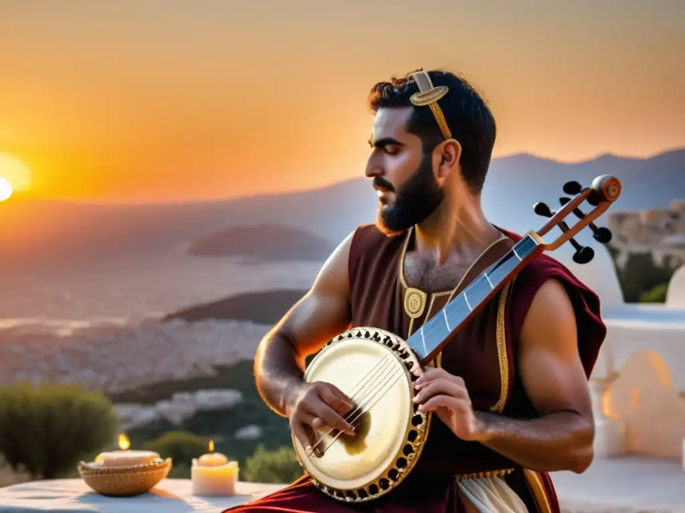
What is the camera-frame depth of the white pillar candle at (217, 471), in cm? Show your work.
Edges: (212, 440), (212, 496)
True size across the line of sight: about 24.0 cm
Size in pixels = 496 - 440 = 56 px
Focal length: about 1070 px
Distance = focal length * true size / size in pixels = 1070 * 24.0 / 56 = 458.6 cm
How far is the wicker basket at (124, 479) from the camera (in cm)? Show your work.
Edges: (78, 471), (171, 467)
True size across the line of sight: about 38.3 cm
Size in pixels = sqrt((171 - 78)^2 + (471 - 467)^2) = 93 px
Distance = focal length * true size / size in pixels = 1070 * 38.3 / 93 = 440.7 cm
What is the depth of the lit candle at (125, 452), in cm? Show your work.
Edges: (95, 458), (160, 457)
True size across the line of sight: about 27.0 cm
Size in pixels = sqrt((160 - 95)^2 + (458 - 457)^2) = 65 px
Distance = focal length * true size / size in pixels = 1070 * 27.0 / 65 = 444.5 cm
